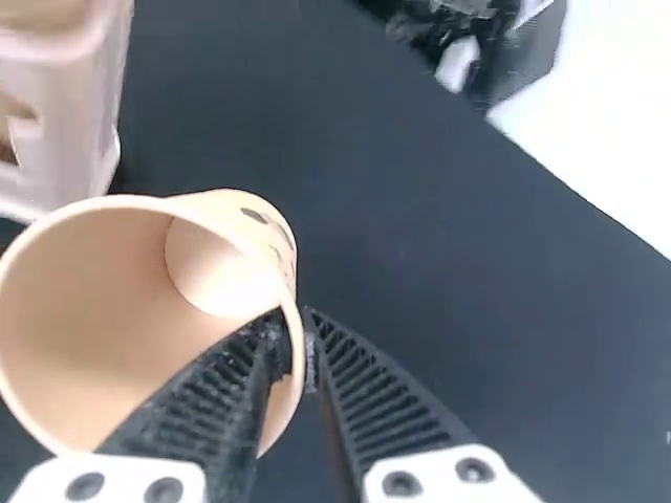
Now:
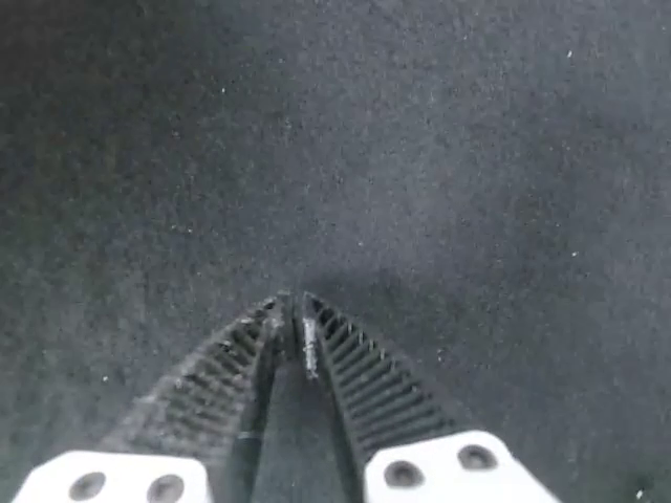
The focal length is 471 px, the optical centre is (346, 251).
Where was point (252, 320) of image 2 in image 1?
on the gripper
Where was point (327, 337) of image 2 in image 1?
on the gripper
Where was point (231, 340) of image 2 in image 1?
on the gripper
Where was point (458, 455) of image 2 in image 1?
on the gripper
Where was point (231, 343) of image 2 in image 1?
on the gripper
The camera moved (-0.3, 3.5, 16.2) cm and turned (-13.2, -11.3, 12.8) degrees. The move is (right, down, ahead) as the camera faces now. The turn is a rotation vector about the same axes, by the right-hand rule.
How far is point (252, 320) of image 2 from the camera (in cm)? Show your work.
Same point in image 1: it moves with the camera, so can't triangulate
Depth: about 11.4 cm
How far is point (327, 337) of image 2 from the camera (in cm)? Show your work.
Same point in image 1: it moves with the camera, so can't triangulate
Depth: about 11.2 cm
